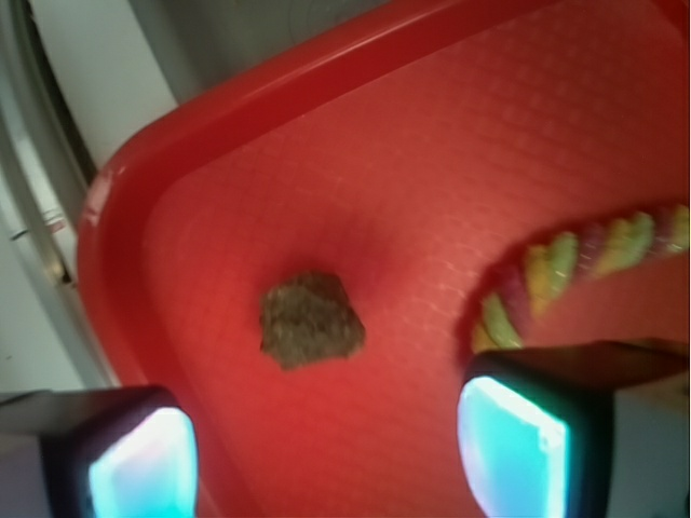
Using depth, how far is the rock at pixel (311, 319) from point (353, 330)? 0.5 inches
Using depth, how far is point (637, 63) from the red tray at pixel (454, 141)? 3.2 inches
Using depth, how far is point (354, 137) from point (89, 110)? 4.3 inches
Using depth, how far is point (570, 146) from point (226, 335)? 5.9 inches
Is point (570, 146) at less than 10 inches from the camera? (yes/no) yes
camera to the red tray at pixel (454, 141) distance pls 5.1 inches
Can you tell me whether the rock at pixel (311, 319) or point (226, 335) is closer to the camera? the rock at pixel (311, 319)
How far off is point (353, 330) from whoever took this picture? 4.3 inches
